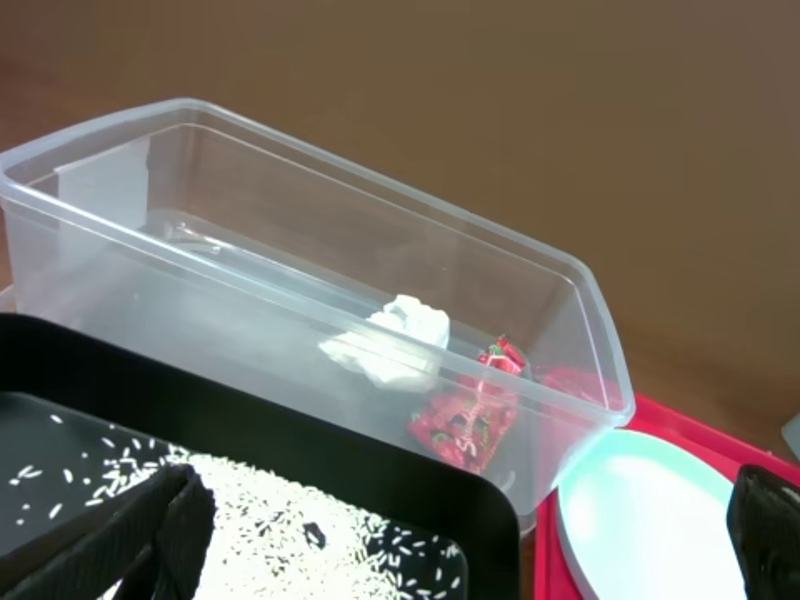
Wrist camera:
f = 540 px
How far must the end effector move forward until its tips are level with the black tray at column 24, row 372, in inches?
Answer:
Approx. 5.6 inches
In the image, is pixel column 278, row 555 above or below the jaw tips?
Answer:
Below
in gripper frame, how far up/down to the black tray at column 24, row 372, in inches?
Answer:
2.8 inches down
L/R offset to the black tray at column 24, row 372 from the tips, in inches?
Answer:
8.4 inches to the left
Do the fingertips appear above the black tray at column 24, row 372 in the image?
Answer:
No
